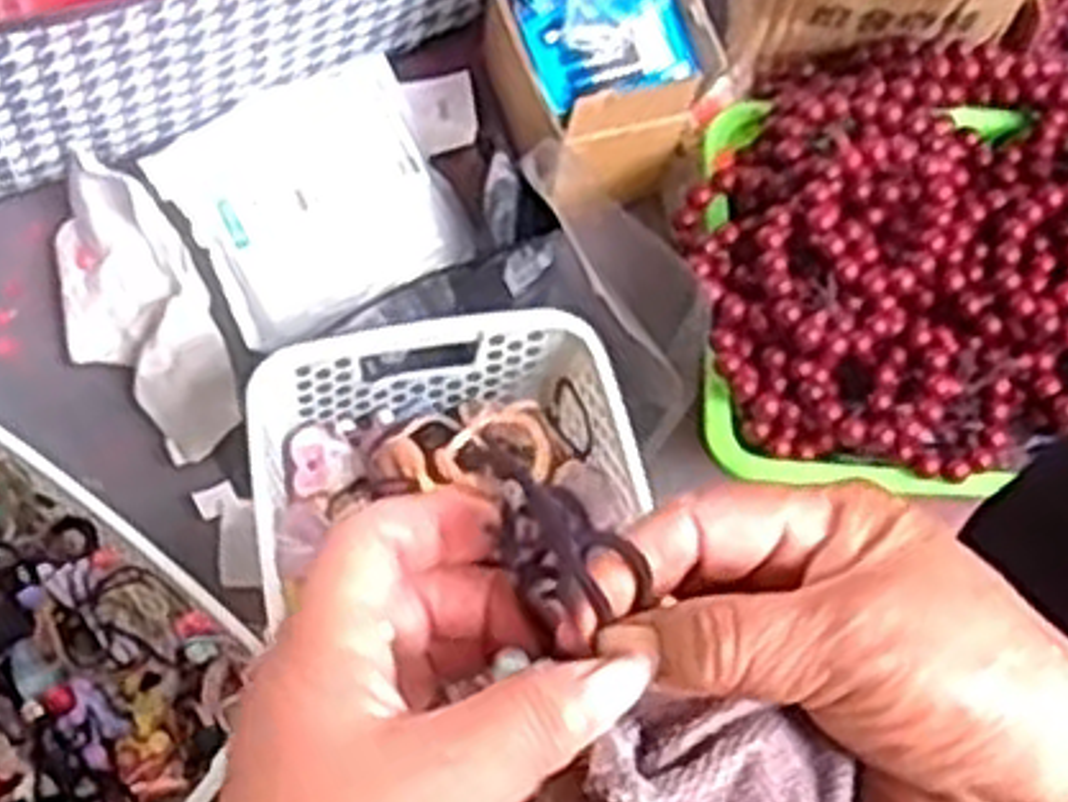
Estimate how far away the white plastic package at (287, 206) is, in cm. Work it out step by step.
Edge pixels: (164, 206), (401, 83)
True size ≈ 16.1 cm
Size in the image = sqrt((401 - 164)^2 + (206 - 83)^2) = 267 px
Focal length ≈ 1500 px
Distance = focal length * true size / size in the image = 1500 * 16.1 / 267 = 90.4 cm
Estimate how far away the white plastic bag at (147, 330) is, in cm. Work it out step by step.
Edge pixels: (81, 156), (187, 465)
True size ≈ 19.0 cm
Size in the image = sqrt((187 - 81)^2 + (465 - 156)^2) = 327 px
Distance = focal length * true size / size in the image = 1500 * 19.0 / 327 = 87.2 cm
